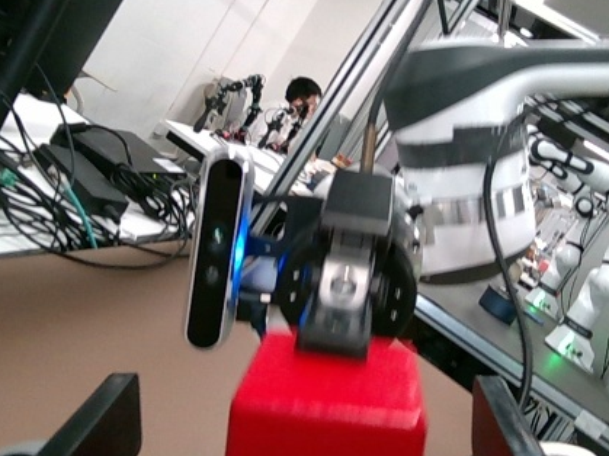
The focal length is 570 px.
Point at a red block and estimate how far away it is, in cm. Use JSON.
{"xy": [329, 432], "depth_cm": 20.9}
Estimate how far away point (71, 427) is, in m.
0.120
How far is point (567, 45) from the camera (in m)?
0.424
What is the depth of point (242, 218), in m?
0.332
